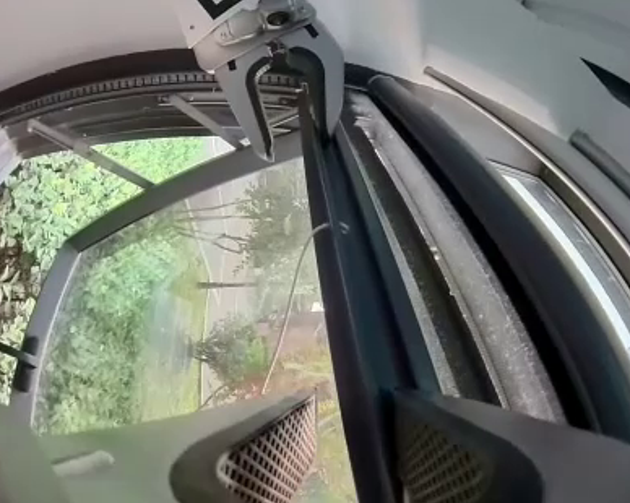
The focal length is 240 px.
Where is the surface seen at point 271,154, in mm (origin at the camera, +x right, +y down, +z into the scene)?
(-43, -93, 234)

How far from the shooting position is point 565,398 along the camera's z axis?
0.266 ft

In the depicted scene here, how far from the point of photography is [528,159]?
55.7 centimetres

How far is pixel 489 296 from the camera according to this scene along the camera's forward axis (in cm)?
13.4

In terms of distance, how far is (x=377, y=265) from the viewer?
13.0 cm

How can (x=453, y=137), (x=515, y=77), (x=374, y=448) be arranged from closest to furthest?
1. (x=374, y=448)
2. (x=453, y=137)
3. (x=515, y=77)

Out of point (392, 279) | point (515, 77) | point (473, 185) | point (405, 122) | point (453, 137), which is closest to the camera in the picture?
point (392, 279)

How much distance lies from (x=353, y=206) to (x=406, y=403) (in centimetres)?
11.5

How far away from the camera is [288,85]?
1.237 ft

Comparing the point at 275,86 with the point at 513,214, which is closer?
the point at 513,214

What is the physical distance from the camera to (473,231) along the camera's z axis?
0.554ft

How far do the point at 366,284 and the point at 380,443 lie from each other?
7.5 centimetres

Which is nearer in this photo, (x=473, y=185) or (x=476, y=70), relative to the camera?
(x=473, y=185)

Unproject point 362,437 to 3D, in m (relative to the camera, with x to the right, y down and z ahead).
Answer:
(0.018, 0.077, 0.086)

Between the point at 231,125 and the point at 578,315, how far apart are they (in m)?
0.535

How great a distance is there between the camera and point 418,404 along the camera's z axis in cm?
7.4

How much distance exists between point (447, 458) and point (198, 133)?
0.551 metres

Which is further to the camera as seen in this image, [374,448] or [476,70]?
[476,70]

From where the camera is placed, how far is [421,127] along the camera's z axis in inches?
10.17

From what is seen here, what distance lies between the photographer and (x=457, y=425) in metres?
0.054

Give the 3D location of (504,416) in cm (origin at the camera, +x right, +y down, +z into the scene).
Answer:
(5.4, 4.9, 5.1)

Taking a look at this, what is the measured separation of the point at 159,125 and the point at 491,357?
0.582 meters

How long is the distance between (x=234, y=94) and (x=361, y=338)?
0.220 meters
